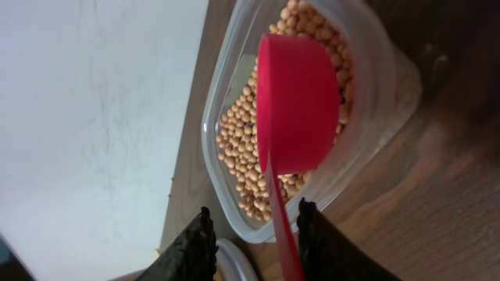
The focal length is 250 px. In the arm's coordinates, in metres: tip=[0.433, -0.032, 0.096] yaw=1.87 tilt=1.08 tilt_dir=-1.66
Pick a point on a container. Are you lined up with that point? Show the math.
Container: pixel (386, 73)
Spot straight below the gripper: (406, 191)
Gap right in the image ≈ 0.027 m (as if seen from straight overhead; perspective puts the point's pixel left of the landing spot)
Gap up in the image ≈ 0.058 m
Image right, in the arm's axes = (cos(yaw), sin(yaw)) = (cos(1.87), sin(1.87)) = (-0.295, 0.956)
Image up, in the arm's axes = (-sin(yaw), cos(yaw)) = (-0.956, -0.295)
Move = gap right · image right + gap up · image up = 0.027 · (-0.295, 0.956) + 0.058 · (-0.956, -0.295) = (-0.063, 0.009) m
Target = tip + move = (0.433, -0.032) + (-0.063, 0.009) = (0.370, -0.023) m
Length of the move = √((-0.063)² + 0.009²) = 0.064 m
Lined up (within 0.02 m)? 0.064 ≥ 0.02, so no
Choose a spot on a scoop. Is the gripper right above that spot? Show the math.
Scoop: pixel (298, 87)
Spot straight below the gripper: (406, 191)
Gap right in the image ≈ -0.001 m
Gap up in the image ≈ 0.056 m
Image right, in the arm's axes = (cos(yaw), sin(yaw)) = (cos(1.87), sin(1.87)) = (-0.295, 0.956)
Image up, in the arm's axes = (-sin(yaw), cos(yaw)) = (-0.956, -0.295)
Move = gap right · image right + gap up · image up = -0.001 · (-0.295, 0.956) + 0.056 · (-0.956, -0.295) = (-0.053, -0.017) m
Target = tip + move = (0.433, -0.032) + (-0.053, -0.017) = (0.380, -0.049) m
Length of the move = √((-0.053)² + (-0.017)²) = 0.056 m
Lined up (within 0.02 m)? 0.056 ≥ 0.02, so no
